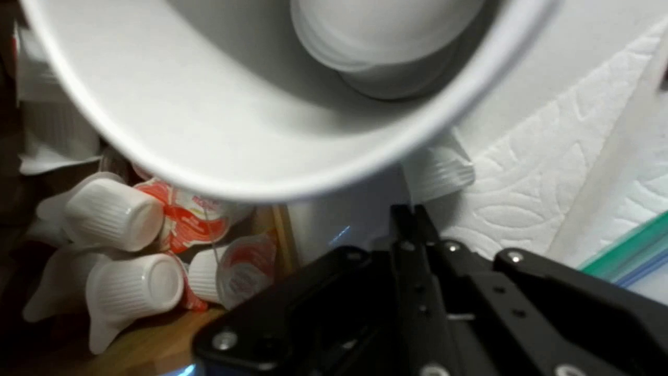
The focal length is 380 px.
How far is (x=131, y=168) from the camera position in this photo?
7.59 inches

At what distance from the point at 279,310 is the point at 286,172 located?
46mm

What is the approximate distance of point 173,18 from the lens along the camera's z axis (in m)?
0.09

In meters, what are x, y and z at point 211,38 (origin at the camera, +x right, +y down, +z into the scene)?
(-0.031, -0.038, 0.095)

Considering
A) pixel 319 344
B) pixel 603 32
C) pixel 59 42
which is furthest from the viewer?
pixel 603 32

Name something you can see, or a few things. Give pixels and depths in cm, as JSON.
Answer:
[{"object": "small white pod", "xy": [441, 169], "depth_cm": 14.7}]

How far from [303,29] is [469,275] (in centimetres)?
8.0

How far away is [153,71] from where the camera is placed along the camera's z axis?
0.08 m

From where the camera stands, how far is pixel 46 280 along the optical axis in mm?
177

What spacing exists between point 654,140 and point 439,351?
121 mm

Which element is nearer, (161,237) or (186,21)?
(186,21)

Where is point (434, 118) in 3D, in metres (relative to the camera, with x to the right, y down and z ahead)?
(0.012, -0.008, 0.046)

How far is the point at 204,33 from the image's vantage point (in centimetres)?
9.4

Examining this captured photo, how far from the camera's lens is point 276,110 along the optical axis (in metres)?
0.10

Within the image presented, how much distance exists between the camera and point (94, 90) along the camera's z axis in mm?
66

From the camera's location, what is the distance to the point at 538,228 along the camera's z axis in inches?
6.10

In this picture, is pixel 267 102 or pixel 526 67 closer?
pixel 267 102

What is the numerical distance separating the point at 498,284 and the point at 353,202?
93 millimetres
